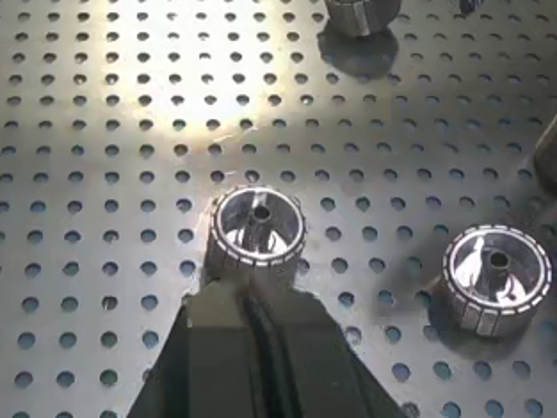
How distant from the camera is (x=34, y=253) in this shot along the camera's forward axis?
258 millimetres

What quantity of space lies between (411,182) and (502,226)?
1.81 inches

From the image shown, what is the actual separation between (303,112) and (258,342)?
9.75 inches

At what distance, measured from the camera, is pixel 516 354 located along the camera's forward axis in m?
0.263

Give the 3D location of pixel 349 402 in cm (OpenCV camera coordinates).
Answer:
(0.7, 1.9, 7.0)

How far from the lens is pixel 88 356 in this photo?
237mm

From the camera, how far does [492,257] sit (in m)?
0.268

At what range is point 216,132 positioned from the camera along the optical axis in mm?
307

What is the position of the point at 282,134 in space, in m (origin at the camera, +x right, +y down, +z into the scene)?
(0.001, -0.032, 0.311)

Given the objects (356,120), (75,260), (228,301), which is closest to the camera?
(228,301)

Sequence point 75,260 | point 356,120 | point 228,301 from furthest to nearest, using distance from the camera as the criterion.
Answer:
point 356,120, point 75,260, point 228,301

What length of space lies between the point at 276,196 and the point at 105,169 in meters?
0.075

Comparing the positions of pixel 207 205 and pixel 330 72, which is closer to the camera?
pixel 207 205

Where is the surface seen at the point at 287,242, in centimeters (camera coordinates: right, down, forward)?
(0.3, 1.3, 26.0)

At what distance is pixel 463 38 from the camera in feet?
1.202

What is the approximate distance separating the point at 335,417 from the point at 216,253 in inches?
7.37

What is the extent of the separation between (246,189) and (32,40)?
0.143m

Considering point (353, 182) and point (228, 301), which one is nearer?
point (228, 301)

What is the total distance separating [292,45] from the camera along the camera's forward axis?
0.346 meters

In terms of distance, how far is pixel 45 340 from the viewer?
0.238 m

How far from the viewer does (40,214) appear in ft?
0.883

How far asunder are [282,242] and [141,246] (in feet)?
0.178

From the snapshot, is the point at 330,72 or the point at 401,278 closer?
the point at 401,278
